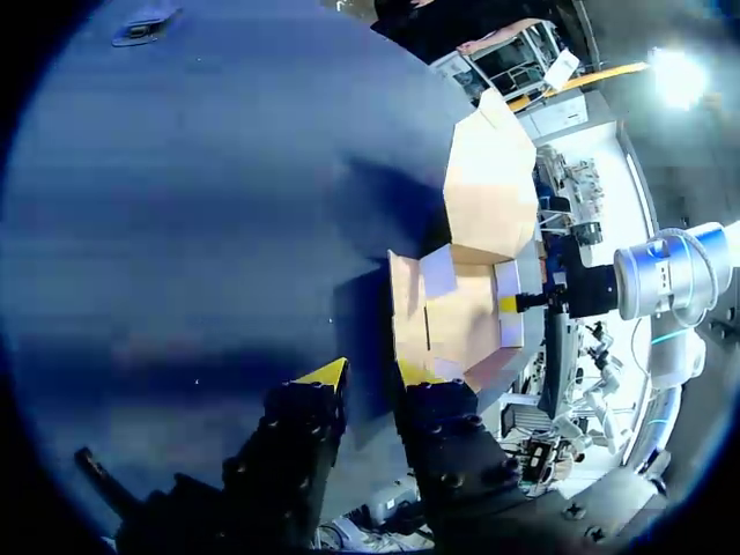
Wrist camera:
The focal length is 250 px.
Query: Measure the straight-line distance from the box located at (463, 318) to the spot at (211, 186). Answer in inches.
Result: The box located at (463, 318) and the spot at (211, 186) sit about 11.0 inches from each other.
Query: How far away does the box located at (463, 318) sit from the point where this was shot? Answer in inches.
Result: The estimated depth of the box located at (463, 318) from the camera is 10.7 inches.
Query: How much more remote from the camera is the spot at (545, 341) than the spot at (265, 312)? Answer in inches.
Result: The depth of the spot at (545, 341) exceeds that of the spot at (265, 312) by 36.2 inches.
Query: Depth of the spot at (169, 198) from the viewer? Answer in inches.
Result: Looking through the camera, the spot at (169, 198) is about 4.1 inches away.
Query: What's the depth to the spot at (397, 64)? Answer in inches.
Result: From the lens, the spot at (397, 64) is about 12.0 inches away.
Query: How far away from the viewer does the spot at (211, 186) sit? Answer in inches.
Result: The spot at (211, 186) lies at roughly 4.9 inches from the camera.
Query: Guess how far the spot at (364, 216) is from the lens. Answer in inches.
Result: Relative to the camera, the spot at (364, 216) sits at a depth of 7.9 inches.
Query: Estimate the distance from the camera to the spot at (308, 338). Answer in inches.
Result: From the lens, the spot at (308, 338) is about 6.0 inches away.
